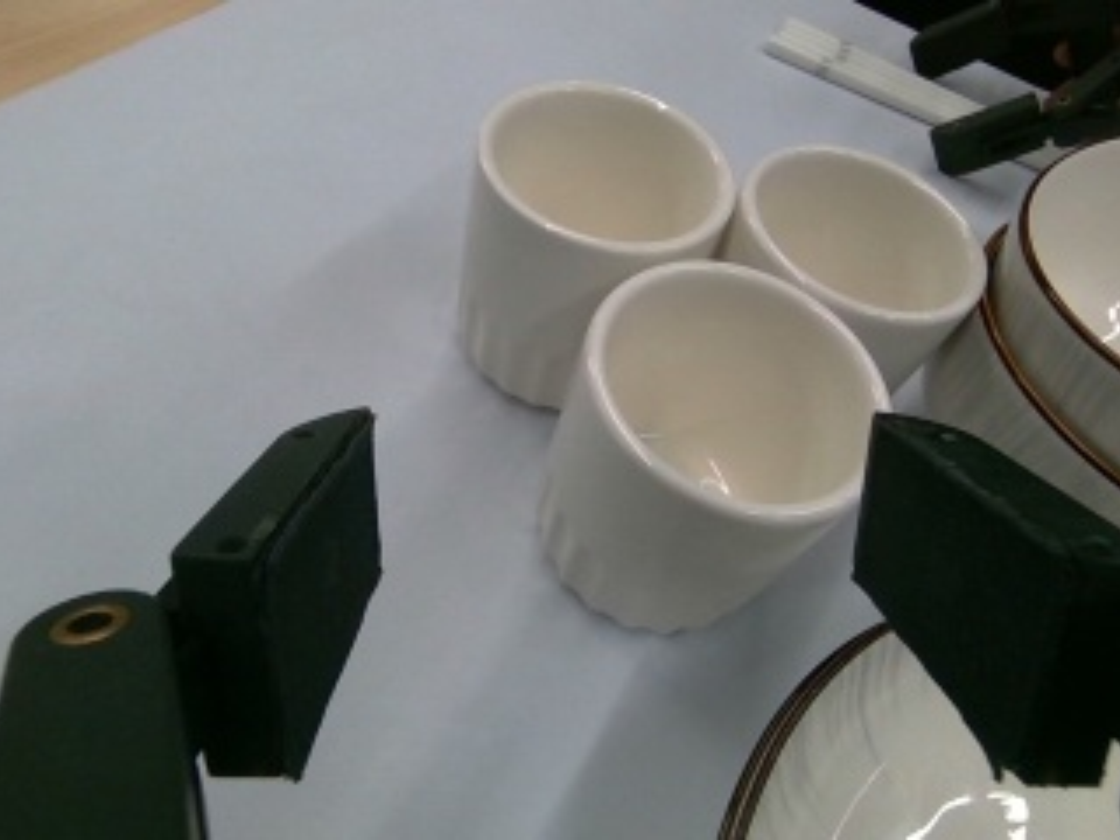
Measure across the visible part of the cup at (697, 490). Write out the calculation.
Real span ≈ 8.5 cm
Opposite edges: (651, 628), (769, 276)
Span in pixels = √((769 - 651)² + (628 - 276)²) = 371 px
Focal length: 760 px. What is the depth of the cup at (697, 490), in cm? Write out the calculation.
Distance = focal length × real span / span in pixels = 760 × 8.5 / 371 = 17.4 cm
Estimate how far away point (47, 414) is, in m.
0.193
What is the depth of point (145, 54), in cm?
28.3
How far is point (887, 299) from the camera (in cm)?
21.3
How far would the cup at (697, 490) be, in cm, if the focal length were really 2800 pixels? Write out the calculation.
Distance = focal length × real span / span in pixels = 2800 × 8.5 / 371 = 64.2 cm
